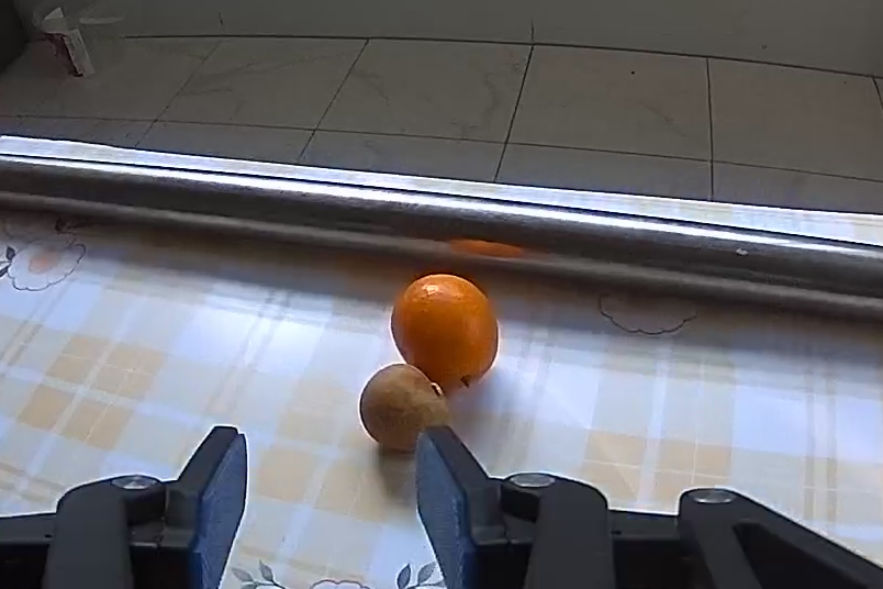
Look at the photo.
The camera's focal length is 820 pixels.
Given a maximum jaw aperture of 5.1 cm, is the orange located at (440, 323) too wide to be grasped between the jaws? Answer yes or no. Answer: No
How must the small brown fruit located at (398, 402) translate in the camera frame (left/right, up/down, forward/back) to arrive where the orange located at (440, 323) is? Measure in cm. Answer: 1.5 to the right; 2.3 up; 1.3 forward
